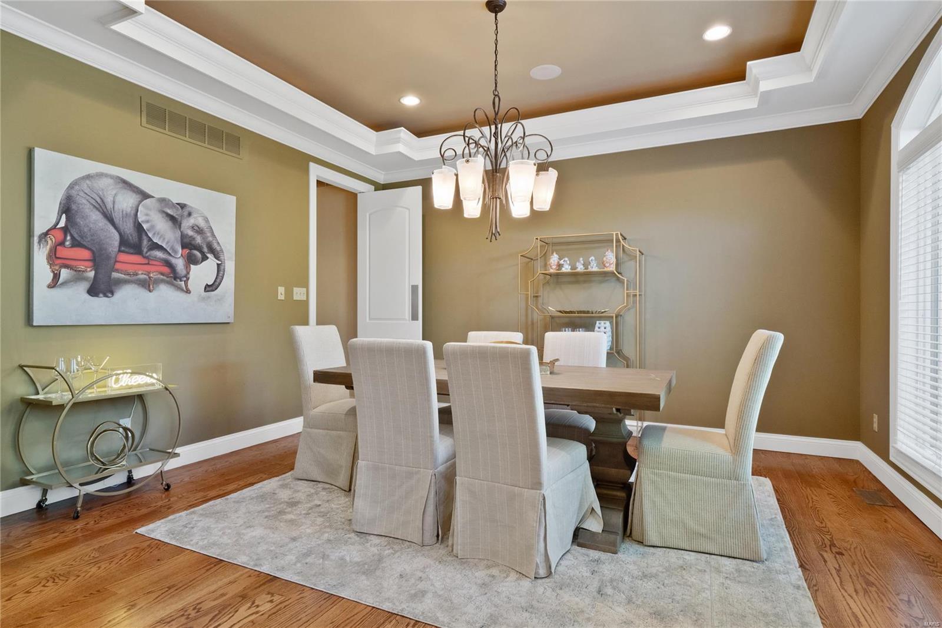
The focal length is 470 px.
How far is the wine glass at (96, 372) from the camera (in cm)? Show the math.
Endpoints: (109, 356), (89, 389)
Real span ≈ 21.9 cm
Apparent span = √((109 - 89)² + (389 - 356)²) = 39 px
Depth = focal length × real span / apparent span = 470 × 21.9 / 39 = 263.9 cm
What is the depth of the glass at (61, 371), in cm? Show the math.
Endpoints: (60, 357), (64, 393)
Real span ≈ 20.1 cm
Apparent span = √((64 - 60)² + (393 - 357)²) = 36 px
Depth = focal length × real span / apparent span = 470 × 20.1 / 36 = 262.4 cm
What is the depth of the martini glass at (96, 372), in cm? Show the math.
Endpoints: (109, 356), (89, 388)
Real span ≈ 21.7 cm
Apparent span = √((109 - 89)² + (388 - 356)²) = 38 px
Depth = focal length × real span / apparent span = 470 × 21.7 / 38 = 268.4 cm
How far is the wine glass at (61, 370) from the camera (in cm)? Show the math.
Endpoints: (60, 357), (62, 392)
Real span ≈ 19.5 cm
Apparent span = √((62 - 60)² + (392 - 357)²) = 35 px
Depth = focal length × real span / apparent span = 470 × 19.5 / 35 = 261.9 cm
